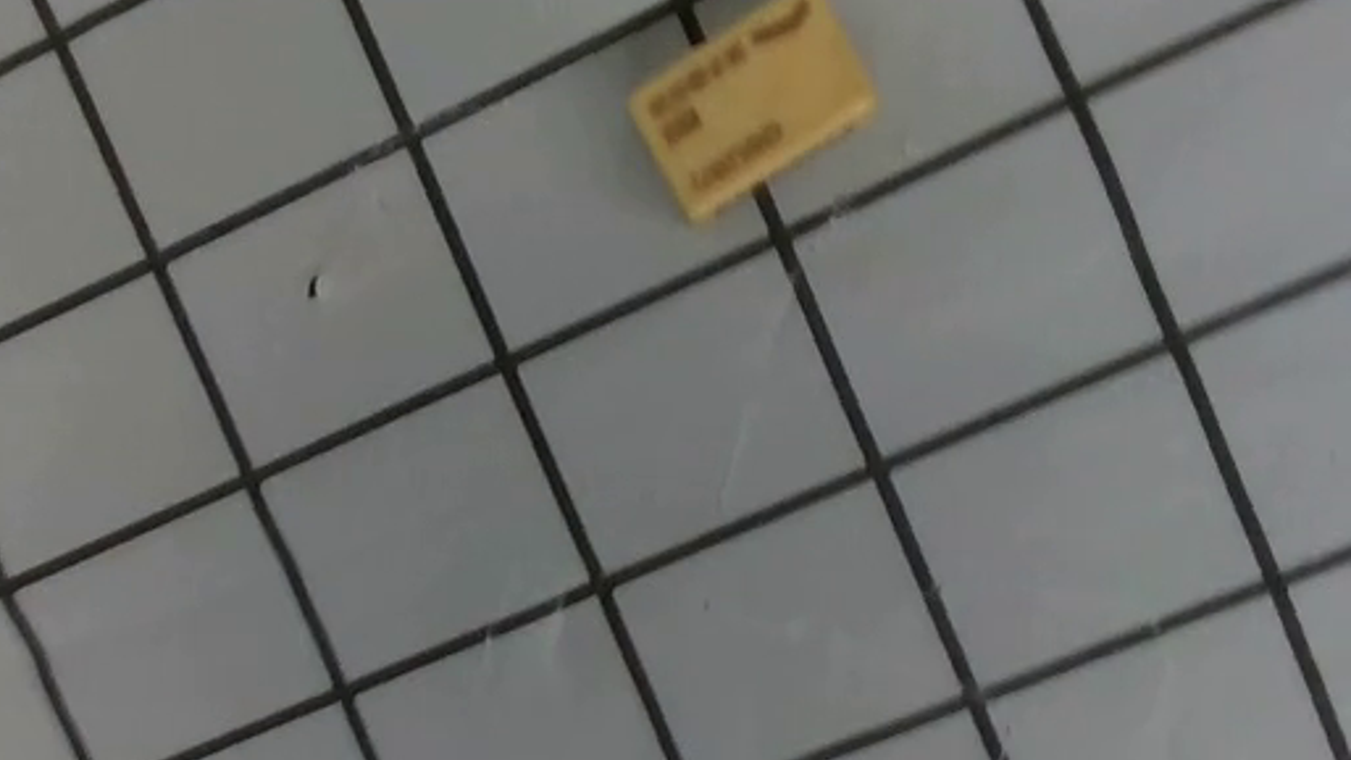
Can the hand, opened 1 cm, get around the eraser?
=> No.
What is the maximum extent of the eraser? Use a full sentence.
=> The maximum extent of the eraser is roughly 4 cm.
